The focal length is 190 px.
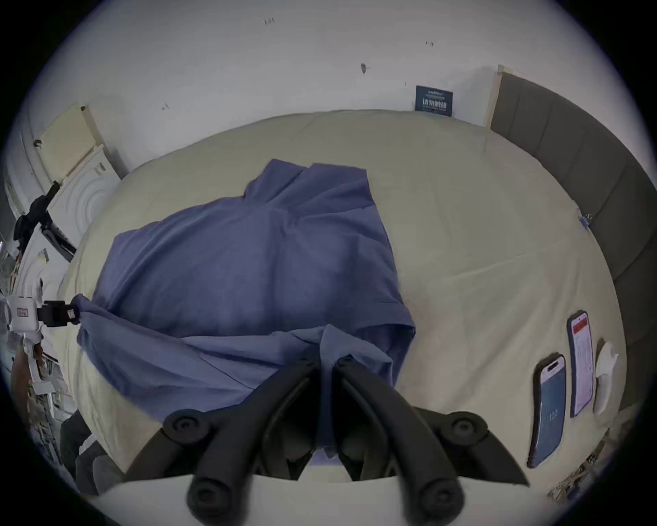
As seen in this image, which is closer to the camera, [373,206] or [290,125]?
[373,206]

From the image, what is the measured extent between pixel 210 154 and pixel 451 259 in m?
0.697

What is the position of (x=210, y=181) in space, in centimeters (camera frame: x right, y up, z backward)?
(-27.1, 18.8, -36.8)

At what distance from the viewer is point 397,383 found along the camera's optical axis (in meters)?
0.143

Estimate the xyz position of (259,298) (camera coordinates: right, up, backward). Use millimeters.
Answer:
(-70, -35, -187)

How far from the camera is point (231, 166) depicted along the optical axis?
393mm

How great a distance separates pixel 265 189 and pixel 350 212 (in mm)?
136

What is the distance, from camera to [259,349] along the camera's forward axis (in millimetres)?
138

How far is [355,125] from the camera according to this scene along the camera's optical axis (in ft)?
1.558

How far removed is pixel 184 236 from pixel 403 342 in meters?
0.327

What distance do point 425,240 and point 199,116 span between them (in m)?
1.089

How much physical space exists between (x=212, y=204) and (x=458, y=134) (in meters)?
0.681

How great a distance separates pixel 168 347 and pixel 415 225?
32.3 cm

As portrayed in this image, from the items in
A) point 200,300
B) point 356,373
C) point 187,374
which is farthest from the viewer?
point 200,300

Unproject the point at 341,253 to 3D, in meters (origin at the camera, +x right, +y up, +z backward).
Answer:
(0.014, 0.010, -0.201)

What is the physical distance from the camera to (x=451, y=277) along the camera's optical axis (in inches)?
7.47

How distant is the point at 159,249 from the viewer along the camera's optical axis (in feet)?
0.770

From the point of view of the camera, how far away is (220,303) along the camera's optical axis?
0.620 ft

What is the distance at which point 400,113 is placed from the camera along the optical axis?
56.7 cm

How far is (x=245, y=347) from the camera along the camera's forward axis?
14.0cm

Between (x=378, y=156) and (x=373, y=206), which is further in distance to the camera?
(x=378, y=156)

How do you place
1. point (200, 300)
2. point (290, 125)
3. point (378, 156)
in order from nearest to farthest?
point (200, 300) → point (378, 156) → point (290, 125)

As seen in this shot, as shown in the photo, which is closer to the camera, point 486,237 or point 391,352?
point 391,352
